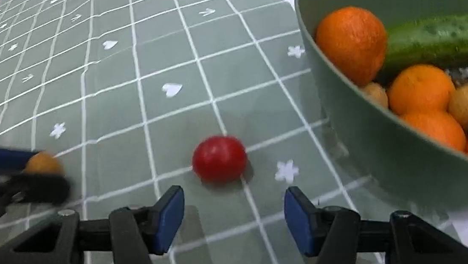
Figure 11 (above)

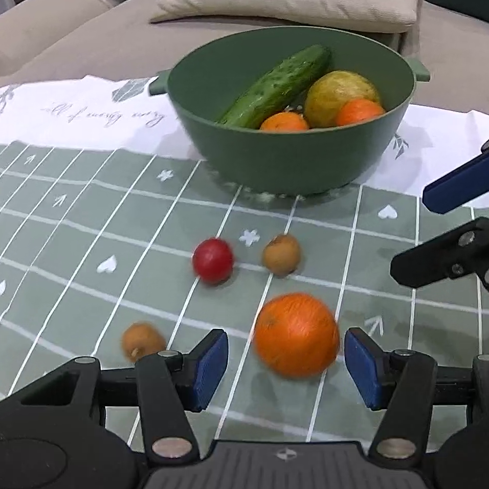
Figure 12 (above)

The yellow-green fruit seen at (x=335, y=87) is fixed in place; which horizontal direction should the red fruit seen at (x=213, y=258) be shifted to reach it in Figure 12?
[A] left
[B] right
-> B
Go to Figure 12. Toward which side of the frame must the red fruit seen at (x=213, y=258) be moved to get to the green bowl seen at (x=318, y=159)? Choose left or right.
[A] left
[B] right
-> B
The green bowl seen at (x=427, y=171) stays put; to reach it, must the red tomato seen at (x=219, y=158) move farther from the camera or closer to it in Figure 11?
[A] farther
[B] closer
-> B
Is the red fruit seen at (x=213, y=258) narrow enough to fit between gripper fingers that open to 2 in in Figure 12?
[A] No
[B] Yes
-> B
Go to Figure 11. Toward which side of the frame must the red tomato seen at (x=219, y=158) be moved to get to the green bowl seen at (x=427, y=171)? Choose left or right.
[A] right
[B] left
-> A
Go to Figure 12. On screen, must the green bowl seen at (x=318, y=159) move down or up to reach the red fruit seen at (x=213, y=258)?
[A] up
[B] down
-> B
